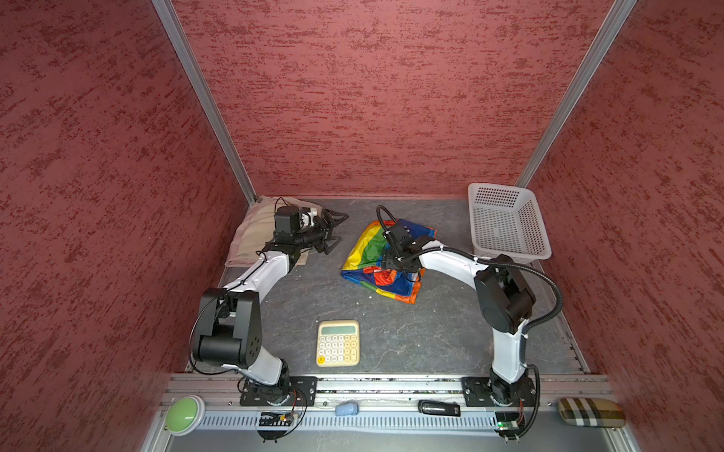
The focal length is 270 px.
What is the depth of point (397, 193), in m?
1.27
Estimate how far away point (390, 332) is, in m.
0.86
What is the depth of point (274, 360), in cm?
63.6
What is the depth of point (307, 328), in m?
0.87
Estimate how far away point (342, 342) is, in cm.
81.9
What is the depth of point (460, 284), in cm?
97.6
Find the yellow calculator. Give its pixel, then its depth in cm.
(338, 341), 82.2 cm
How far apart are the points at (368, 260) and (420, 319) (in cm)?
26.9
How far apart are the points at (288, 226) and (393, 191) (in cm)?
66.4
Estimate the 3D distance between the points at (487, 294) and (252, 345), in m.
0.43
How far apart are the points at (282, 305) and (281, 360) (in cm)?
26.6
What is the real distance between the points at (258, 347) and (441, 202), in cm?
97.3
